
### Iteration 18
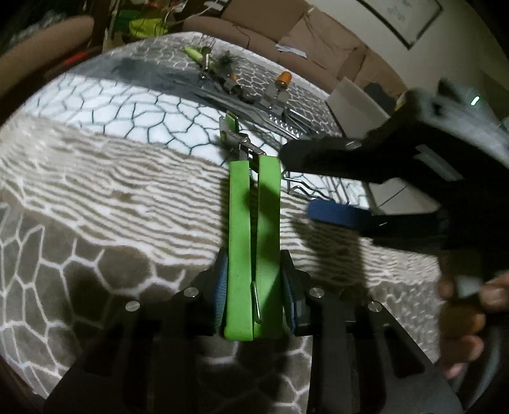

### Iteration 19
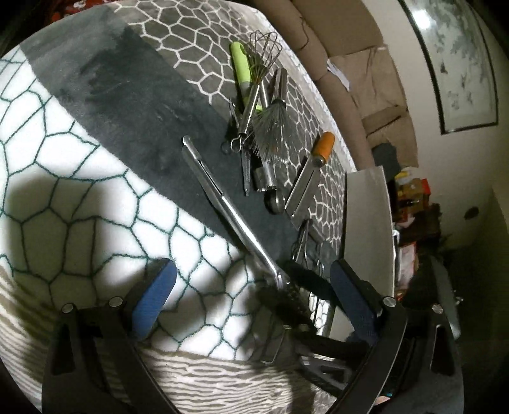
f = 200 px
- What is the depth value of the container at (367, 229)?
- About 336 millimetres.
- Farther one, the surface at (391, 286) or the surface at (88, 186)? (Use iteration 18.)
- The surface at (391, 286).
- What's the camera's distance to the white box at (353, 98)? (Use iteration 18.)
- About 415 millimetres.
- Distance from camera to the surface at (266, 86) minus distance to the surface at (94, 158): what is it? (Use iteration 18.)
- About 223 millimetres.
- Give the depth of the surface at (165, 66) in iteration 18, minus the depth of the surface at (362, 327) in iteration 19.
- 159 millimetres.
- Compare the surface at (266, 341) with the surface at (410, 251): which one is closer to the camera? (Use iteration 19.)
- The surface at (266, 341).
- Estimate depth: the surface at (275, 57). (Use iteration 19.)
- About 274 millimetres.
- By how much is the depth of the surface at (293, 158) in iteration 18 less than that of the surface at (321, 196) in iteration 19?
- 199 millimetres.
